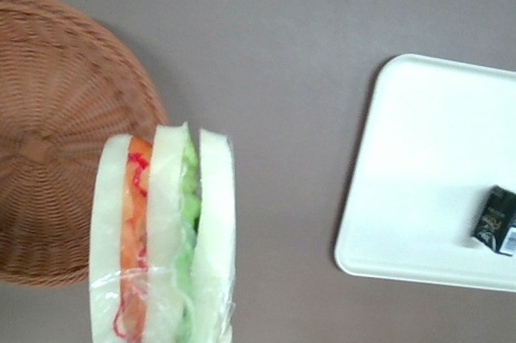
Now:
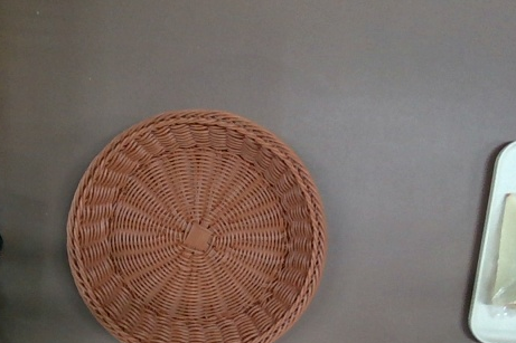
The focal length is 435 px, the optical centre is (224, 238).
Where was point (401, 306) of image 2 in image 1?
[266, 233]
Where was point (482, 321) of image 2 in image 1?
[348, 252]
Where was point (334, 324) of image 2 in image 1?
hidden
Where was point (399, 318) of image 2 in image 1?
[263, 245]
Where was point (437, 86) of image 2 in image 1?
out of view
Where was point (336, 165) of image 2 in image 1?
[197, 73]
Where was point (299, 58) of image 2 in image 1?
out of view
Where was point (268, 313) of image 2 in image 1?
hidden
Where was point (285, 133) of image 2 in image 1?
[138, 30]
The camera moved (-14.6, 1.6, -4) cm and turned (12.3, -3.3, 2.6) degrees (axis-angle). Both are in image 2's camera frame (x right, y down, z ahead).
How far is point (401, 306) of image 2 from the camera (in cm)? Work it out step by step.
Match in image 1: (266, 233)
Lens distortion: small
With the camera's turn undone = (266, 233) rotated by (-12.3, 3.3, -2.6) degrees = (295, 325)
Parallax in x = 295 - 401 = -106 px
Pixels from centre = 295 - 224 = 71 px
Depth = (focal length * move right - pixels from centre * move ahead) / parallax = (435 * (-14.6) - 71 * (-4)) / (-106) = (-6351 - (-284)) / (-106) = -6067 / (-106) = 57.2 cm
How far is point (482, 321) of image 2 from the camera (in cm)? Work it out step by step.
Match in image 1: (348, 252)
Lens distortion: small
With the camera's turn undone = (348, 252) rotated by (-12.3, 3.3, -2.6) degrees = (383, 342)
Parallax in x = 383 - 482 = -99 px
Pixels from centre = 383 - 224 = 159 px
Depth = (focal length * move right - pixels from centre * move ahead) / parallax = (435 * (-14.6) - 159 * (-4)) / (-99) = (-6351 - (-636)) / (-99) = -5715 / (-99) = 57.7 cm
